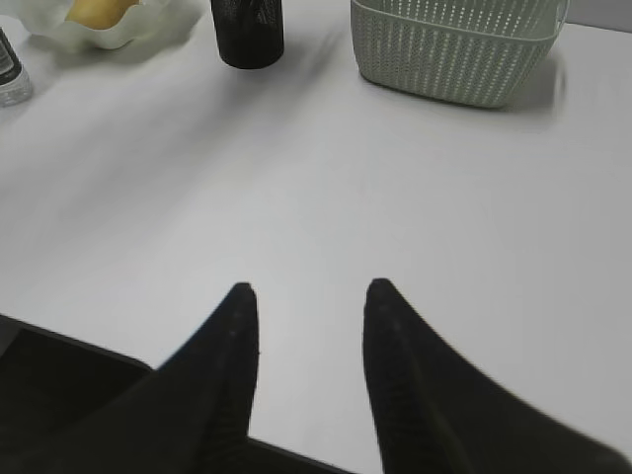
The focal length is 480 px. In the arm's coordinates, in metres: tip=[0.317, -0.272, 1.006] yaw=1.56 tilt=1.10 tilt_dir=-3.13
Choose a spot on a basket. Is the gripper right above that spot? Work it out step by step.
Basket: pixel (464, 51)
Spot straight below the gripper: below the image
Offset right in the image ~ 0.141 m
Offset up in the image ~ 0.344 m
Image right, in the arm's axes = (cos(yaw), sin(yaw)) = (cos(1.56), sin(1.56)) = (0.011, 1.000)
Image up, in the arm's axes = (-sin(yaw), cos(yaw)) = (-1.000, 0.011)
Move = offset right * image right + offset up * image up = 0.141 * (0.011, 1.000) + 0.344 * (-1.000, 0.011) = (-0.342, 0.145) m
Goal = tip + move = (0.317, -0.272) + (-0.342, 0.145) = (-0.025, -0.127) m
Length of the move = sqrt((-0.342)**2 + 0.145**2) = 0.371 m
Lined up (within 0.02 m)? 0.371 >= 0.02, so no
